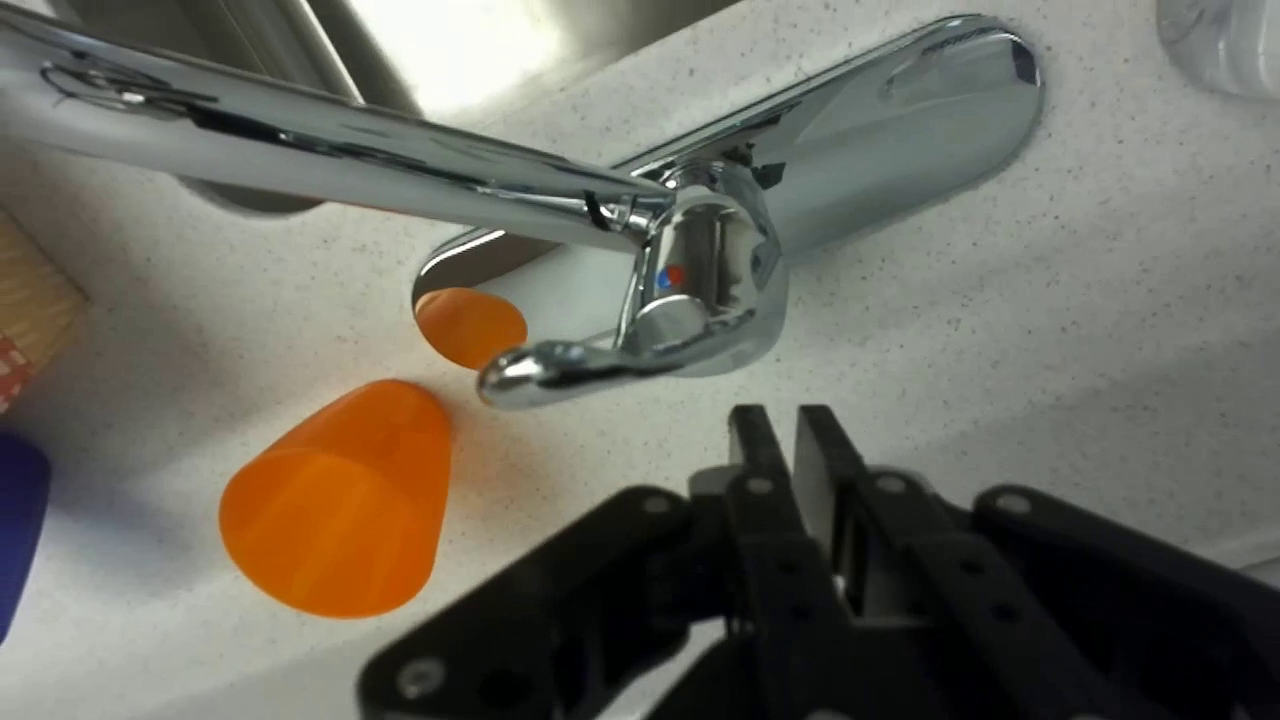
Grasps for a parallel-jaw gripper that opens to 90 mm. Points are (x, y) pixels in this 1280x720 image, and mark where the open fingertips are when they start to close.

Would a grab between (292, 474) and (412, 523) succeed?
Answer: No

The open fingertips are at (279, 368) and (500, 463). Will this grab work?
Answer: No

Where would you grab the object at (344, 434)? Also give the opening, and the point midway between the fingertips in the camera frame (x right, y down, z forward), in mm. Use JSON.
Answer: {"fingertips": [[248, 443], [451, 552]], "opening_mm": 90, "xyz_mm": [-117, 56, 296]}

